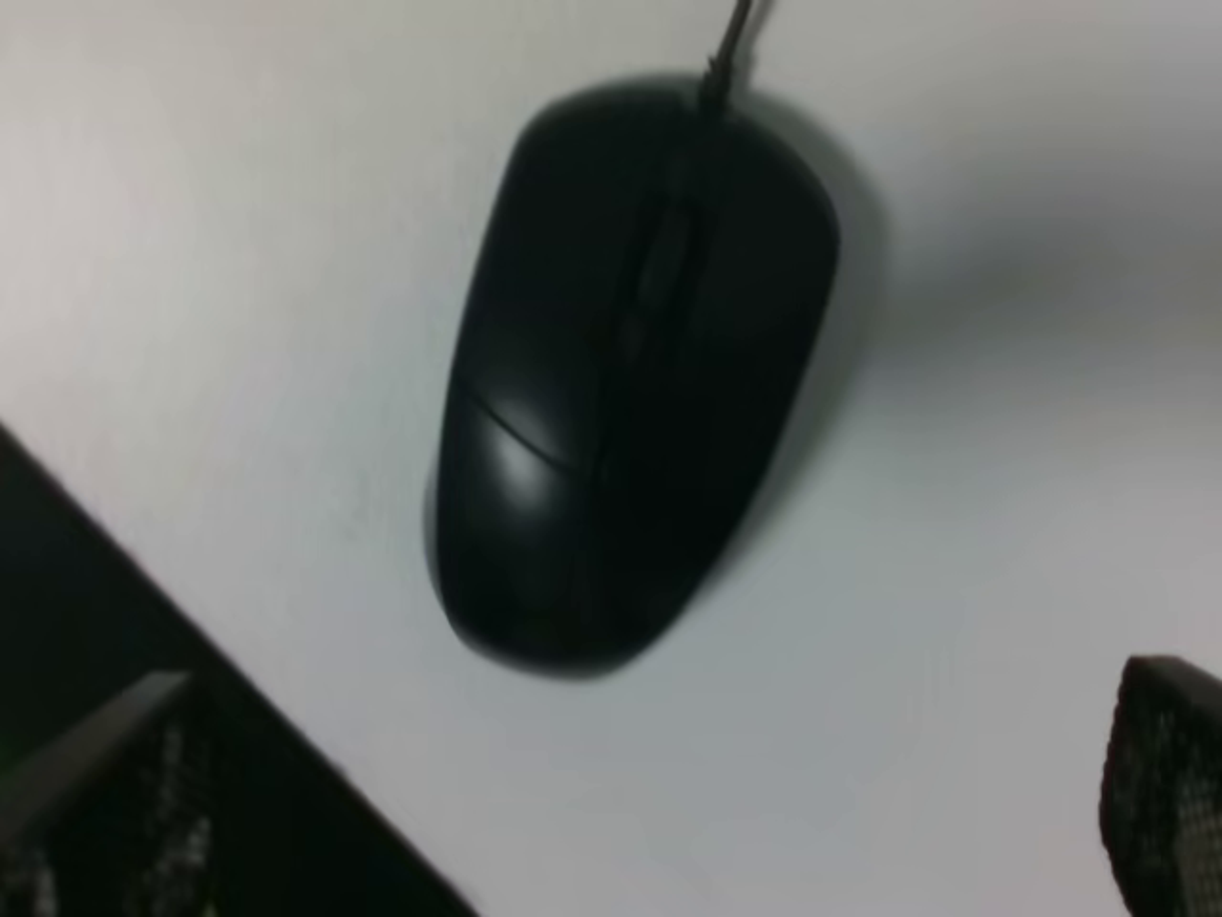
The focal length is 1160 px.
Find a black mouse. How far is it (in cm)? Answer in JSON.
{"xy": [655, 272], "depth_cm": 18.1}
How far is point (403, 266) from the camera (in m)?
0.217
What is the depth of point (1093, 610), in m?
0.237
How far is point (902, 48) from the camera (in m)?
0.202
